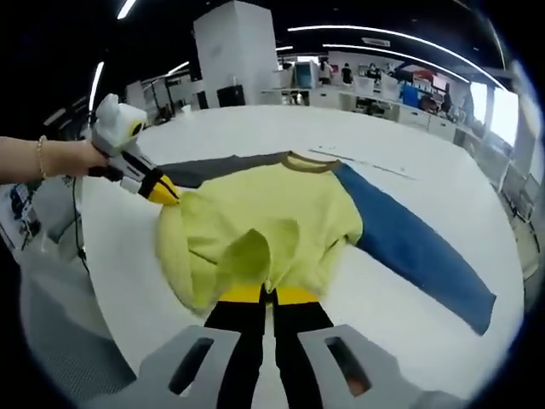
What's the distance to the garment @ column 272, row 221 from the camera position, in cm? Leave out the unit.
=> 25.3
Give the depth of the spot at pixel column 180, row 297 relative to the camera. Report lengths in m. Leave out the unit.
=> 0.184
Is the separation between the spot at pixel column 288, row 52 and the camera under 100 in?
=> No.
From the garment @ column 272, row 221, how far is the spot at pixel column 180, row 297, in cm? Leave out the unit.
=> 16.3
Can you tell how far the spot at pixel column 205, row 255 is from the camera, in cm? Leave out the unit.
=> 22.8
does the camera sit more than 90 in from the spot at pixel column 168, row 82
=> Yes.
